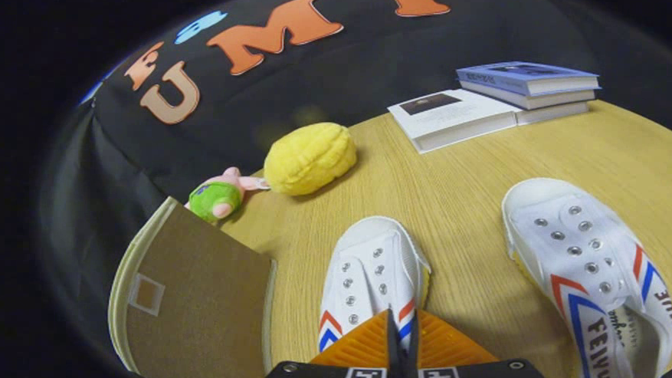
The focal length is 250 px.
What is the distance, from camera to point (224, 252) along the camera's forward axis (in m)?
0.245

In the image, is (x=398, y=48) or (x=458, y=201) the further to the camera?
(x=398, y=48)

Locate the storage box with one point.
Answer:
(194, 317)

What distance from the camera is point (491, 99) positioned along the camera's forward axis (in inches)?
13.97

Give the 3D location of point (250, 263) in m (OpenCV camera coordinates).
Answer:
(-0.103, 0.092, 0.269)

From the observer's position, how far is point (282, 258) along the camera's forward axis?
0.321m

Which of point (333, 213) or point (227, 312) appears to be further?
point (333, 213)

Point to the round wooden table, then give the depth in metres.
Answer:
(489, 171), 0.248 metres

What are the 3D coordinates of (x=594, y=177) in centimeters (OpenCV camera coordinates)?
(25.4, -2.9, 15.3)

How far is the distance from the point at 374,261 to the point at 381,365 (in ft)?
0.319

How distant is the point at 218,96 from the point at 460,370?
0.903 metres

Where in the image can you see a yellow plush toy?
(310, 158)

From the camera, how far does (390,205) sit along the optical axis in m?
0.291

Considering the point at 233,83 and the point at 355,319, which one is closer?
the point at 355,319

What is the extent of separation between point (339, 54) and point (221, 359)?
76.8cm

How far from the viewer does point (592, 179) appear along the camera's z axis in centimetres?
15.4

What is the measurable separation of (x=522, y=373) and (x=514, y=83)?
383 mm

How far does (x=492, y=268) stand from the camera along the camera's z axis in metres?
0.157

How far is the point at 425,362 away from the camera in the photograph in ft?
0.223

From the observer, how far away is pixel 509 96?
11.60 inches
